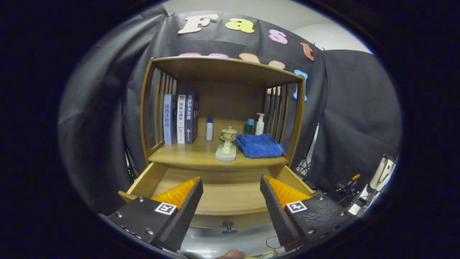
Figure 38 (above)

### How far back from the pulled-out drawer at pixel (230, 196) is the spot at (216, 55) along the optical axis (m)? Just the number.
0.246

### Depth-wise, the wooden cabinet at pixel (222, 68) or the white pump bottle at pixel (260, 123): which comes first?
wooden cabinet

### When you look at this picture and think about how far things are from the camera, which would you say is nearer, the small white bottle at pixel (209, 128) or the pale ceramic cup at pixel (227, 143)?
pale ceramic cup

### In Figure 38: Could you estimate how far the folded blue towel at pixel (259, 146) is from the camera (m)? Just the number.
0.459

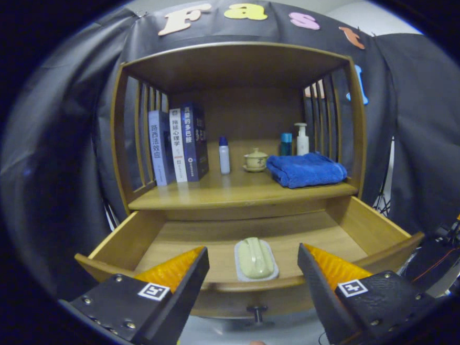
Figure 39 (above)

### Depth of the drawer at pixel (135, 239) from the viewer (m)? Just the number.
0.306

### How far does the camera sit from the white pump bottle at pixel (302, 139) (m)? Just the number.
0.471

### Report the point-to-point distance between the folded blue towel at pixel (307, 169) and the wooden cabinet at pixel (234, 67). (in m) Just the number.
0.386

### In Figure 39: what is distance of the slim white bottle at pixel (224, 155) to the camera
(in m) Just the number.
0.493

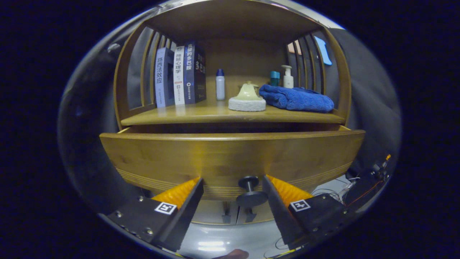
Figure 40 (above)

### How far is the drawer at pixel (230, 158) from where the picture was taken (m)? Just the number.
0.134

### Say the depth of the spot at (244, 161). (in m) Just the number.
0.136

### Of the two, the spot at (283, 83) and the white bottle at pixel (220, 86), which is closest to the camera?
white bottle at pixel (220, 86)

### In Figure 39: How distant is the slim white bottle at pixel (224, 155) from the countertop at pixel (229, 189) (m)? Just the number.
0.148

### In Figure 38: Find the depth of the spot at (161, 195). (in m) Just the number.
0.084

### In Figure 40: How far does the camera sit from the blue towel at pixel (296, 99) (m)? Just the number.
0.220

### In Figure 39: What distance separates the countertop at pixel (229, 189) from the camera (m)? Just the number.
0.384

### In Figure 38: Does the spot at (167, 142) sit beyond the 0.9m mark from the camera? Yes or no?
No.

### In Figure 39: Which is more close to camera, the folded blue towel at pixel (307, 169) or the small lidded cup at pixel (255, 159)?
folded blue towel

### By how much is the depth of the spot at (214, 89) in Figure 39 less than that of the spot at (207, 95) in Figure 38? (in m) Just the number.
0.139

